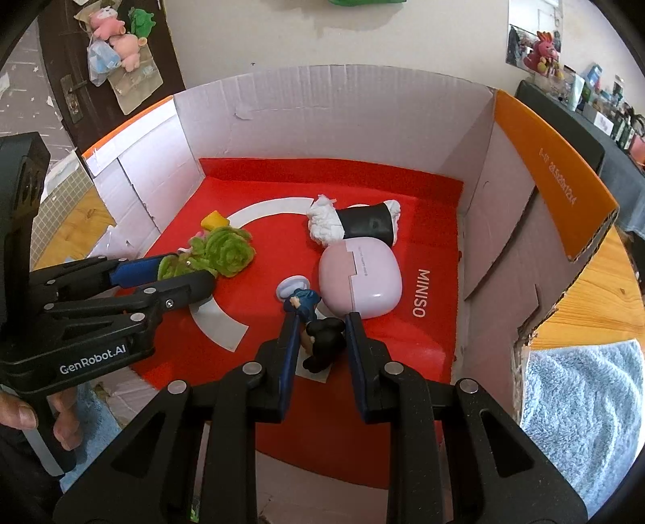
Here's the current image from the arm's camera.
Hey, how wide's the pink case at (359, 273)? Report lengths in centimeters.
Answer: 4.4 centimeters.
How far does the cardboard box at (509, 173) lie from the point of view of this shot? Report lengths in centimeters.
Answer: 9.7 centimeters.
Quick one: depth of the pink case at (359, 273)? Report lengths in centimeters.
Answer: 12.8 centimeters.
